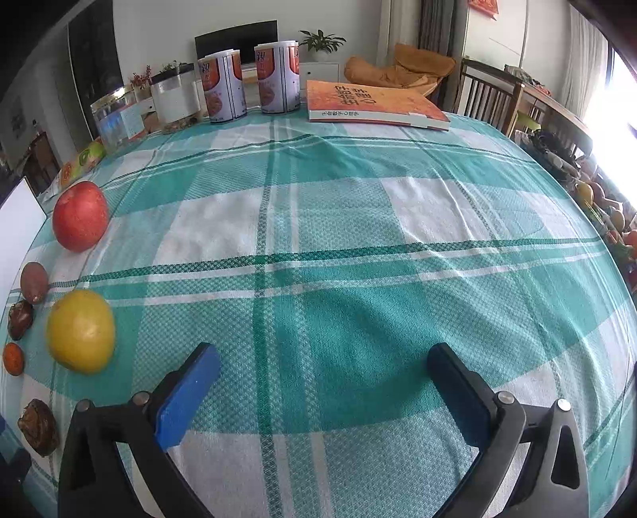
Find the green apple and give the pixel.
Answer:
(81, 331)

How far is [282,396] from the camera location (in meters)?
0.099

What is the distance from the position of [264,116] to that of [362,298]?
0.323 meters

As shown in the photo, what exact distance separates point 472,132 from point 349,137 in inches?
9.74

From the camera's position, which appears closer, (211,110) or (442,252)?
(442,252)

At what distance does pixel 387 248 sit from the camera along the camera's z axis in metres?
0.147

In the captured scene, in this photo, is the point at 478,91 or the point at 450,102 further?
the point at 450,102

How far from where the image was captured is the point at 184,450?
79 millimetres

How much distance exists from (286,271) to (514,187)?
0.271 m

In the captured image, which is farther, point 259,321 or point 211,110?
point 211,110

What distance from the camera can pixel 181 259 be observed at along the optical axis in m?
0.143

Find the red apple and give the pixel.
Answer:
(81, 215)

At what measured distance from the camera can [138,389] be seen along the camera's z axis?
93 mm

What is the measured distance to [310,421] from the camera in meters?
0.092

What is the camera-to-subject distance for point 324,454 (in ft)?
0.273

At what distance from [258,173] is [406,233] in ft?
0.451

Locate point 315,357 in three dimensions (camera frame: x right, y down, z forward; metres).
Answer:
(-0.003, 0.039, 0.110)

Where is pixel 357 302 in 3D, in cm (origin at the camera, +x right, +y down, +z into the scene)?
(1.8, 1.5, 12.5)

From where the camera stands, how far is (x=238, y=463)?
7.9 centimetres
